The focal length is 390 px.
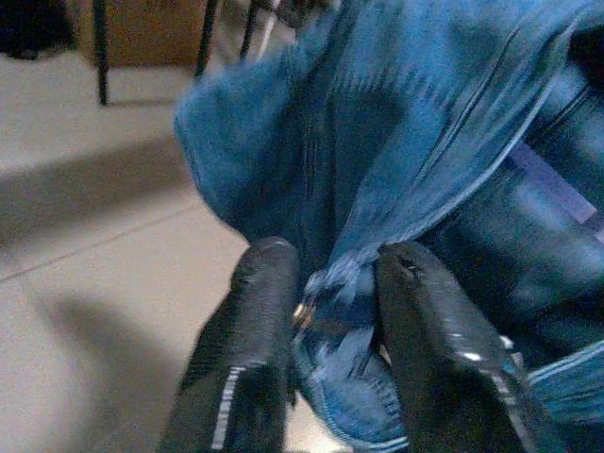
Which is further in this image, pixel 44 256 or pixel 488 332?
pixel 44 256

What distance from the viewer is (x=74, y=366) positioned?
0.750 meters

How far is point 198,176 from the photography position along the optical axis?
0.992 ft

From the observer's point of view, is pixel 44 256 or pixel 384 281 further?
pixel 44 256

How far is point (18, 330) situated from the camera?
0.754m

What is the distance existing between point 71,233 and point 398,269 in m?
0.981

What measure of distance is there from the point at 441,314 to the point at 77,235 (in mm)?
991

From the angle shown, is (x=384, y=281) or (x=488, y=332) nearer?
(x=488, y=332)

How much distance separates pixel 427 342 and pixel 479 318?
0.035ft

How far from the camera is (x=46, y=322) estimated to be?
780mm

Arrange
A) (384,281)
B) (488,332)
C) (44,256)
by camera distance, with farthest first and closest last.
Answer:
(44,256) > (384,281) > (488,332)

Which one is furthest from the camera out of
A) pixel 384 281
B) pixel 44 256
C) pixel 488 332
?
pixel 44 256

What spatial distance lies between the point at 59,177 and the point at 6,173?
0.110 m

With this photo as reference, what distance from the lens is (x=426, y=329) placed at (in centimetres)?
6.5

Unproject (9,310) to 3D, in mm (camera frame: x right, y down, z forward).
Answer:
(-600, 174, 771)

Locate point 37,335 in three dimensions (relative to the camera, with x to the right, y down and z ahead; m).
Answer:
(-0.538, 0.223, 0.761)

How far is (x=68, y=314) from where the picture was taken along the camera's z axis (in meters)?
0.800

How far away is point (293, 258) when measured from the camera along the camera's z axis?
0.093m

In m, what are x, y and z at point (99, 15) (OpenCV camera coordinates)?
(-0.503, -0.513, 0.929)

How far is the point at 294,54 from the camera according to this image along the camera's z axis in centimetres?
26.9

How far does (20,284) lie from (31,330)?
0.362 ft

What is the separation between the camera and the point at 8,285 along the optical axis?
31.31 inches
